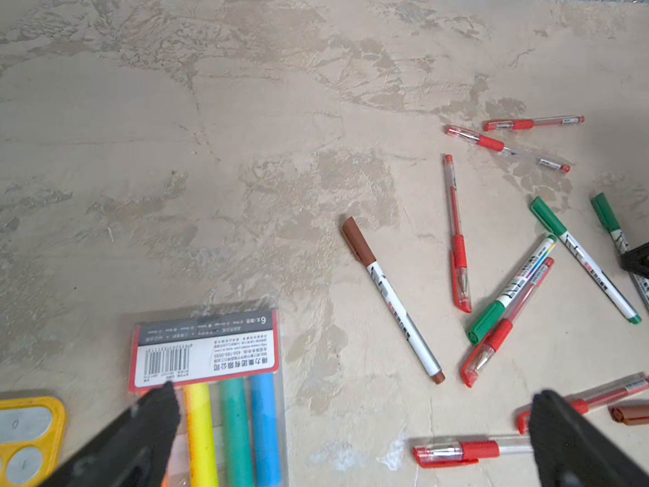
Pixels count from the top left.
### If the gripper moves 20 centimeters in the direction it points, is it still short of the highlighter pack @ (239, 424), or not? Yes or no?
no

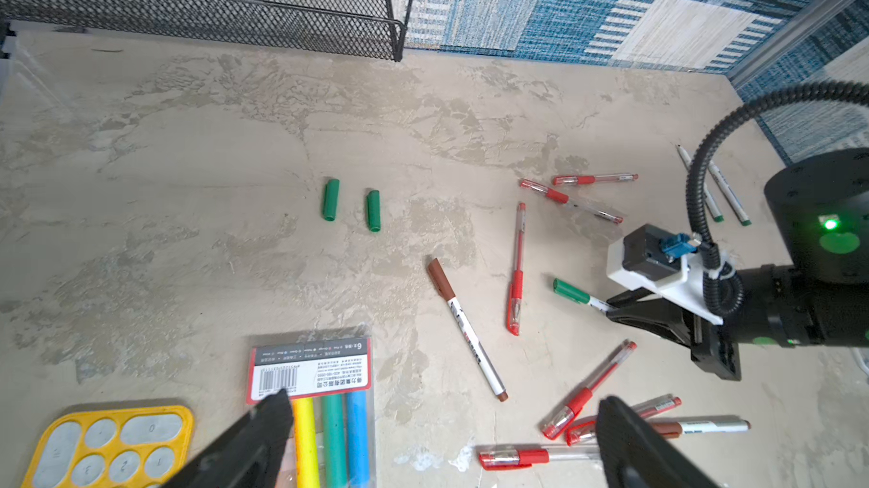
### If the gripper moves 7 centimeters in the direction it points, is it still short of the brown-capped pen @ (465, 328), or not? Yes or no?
yes

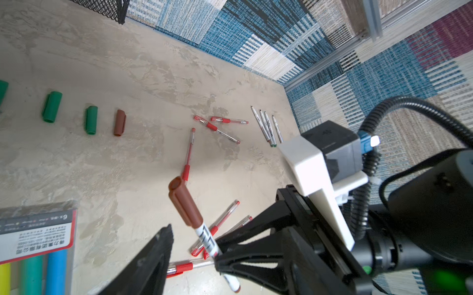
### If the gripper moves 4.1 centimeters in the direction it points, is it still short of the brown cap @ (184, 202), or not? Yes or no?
no

